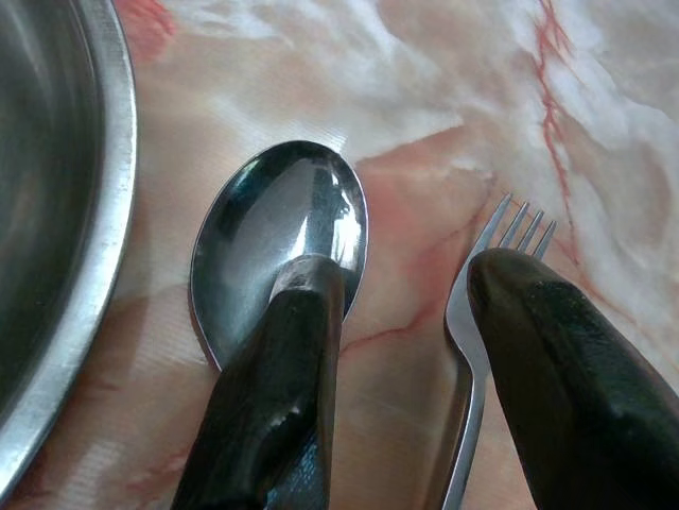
Quick one: depth of the spoon seen at <278, 250>?
1. 5.4 cm 2. 11.8 cm 3. 56.6 cm 4. 25.8 cm
Answer:
2
The point at <540, 232> or the point at <28, 58>: which one is farther away from the camera?
1. the point at <28, 58> 2. the point at <540, 232>
Answer:
2
In this image, which is closer: the point at <218, 197> or the point at <79, 158>?
1. the point at <218, 197> 2. the point at <79, 158>
Answer:
2
How far is the point at <579, 68> from where the picture was taken?
1. 99.2 cm 2. 45.9 cm 3. 9.8 cm 4. 21.2 cm
Answer:
4
Quick check: how far is the spoon seen at <278, 250> from the point at <28, 58>?
1. 6.9 cm 2. 15.1 cm
Answer:
1
Tell me the distance between the point at <579, 68> and the point at <522, 164>.
1. 8.7 cm 2. 70.8 cm 3. 17.6 cm 4. 35.2 cm
Answer:
1
Tell me the distance between the camera and the point at <522, 164>.
1. 16.9 cm 2. 3.9 cm 3. 1.9 cm 4. 8.1 cm
Answer:
1
distance from camera to the point at <553, 148>?
1. 65.0 cm 2. 27.7 cm 3. 42.4 cm 4. 18.0 cm
Answer:
4
